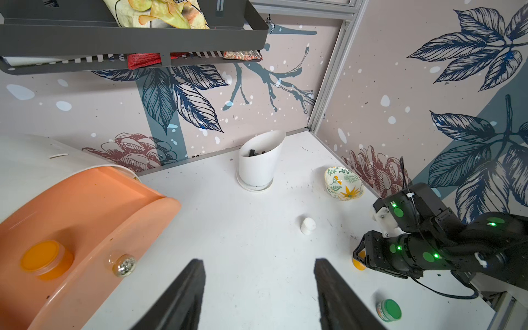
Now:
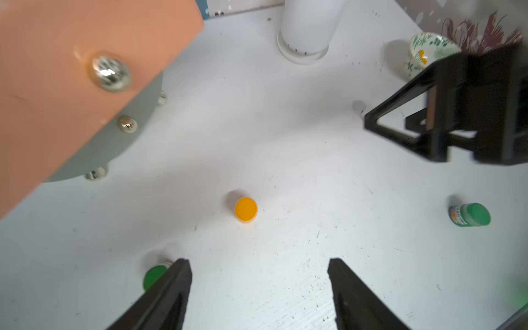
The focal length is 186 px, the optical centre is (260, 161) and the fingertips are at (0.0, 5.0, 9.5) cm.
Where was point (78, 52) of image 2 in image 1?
[111, 259]
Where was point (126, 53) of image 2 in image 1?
[135, 248]
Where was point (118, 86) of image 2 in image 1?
[127, 273]
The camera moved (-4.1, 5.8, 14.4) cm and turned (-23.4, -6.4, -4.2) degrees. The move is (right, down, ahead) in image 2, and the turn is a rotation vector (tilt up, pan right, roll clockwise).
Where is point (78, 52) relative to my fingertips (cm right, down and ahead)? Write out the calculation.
In image 1: (111, 259)
Lens distortion: small, but non-square pixels can throw off triangulation
Depth ≈ 10.6 cm
Right of the camera ≈ -10.5 cm
Down from the camera ≈ -5.9 cm
Offset = (right, down, depth) − fingertips = (-10.5, -5.9, 10.6) − (0.0, 5.0, 9.5) = (-10.5, -10.9, 1.1) cm
Would closing now pinch that exact spot? no
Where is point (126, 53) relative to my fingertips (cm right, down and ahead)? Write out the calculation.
In image 1: (135, 248)
Lens distortion: small, but non-square pixels can throw off triangulation
Depth ≈ 13.0 cm
Right of the camera ≈ -9.5 cm
Down from the camera ≈ -7.1 cm
Offset = (right, down, depth) − fingertips = (-9.5, -7.1, 13.0) − (0.0, 5.0, 9.5) = (-9.5, -12.1, 3.5) cm
Would closing now pinch that exact spot? no
